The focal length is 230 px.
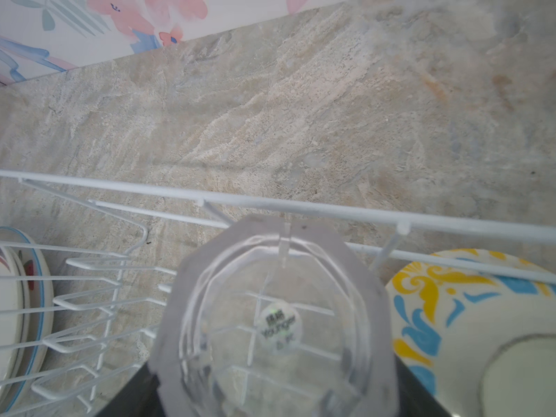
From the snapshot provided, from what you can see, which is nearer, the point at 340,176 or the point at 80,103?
the point at 340,176

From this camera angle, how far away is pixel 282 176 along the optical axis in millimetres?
220

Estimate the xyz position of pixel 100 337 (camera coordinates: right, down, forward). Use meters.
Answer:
(-0.191, 0.130, 0.245)

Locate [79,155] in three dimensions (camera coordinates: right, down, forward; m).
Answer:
(-0.271, -0.067, 0.311)

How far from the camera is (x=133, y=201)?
0.267m

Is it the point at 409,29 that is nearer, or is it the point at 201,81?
the point at 409,29

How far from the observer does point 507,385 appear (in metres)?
0.090

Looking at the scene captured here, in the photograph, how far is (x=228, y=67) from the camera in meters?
0.264

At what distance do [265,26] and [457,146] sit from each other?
0.223 meters

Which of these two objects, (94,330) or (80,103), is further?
(80,103)

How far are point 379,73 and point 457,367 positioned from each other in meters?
0.208

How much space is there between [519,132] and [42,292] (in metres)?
0.443

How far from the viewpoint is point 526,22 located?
0.186m

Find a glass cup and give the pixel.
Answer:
(273,325)

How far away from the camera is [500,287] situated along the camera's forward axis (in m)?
0.108

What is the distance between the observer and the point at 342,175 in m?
0.204

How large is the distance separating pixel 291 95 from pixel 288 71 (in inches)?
1.03

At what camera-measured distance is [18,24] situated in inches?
12.19
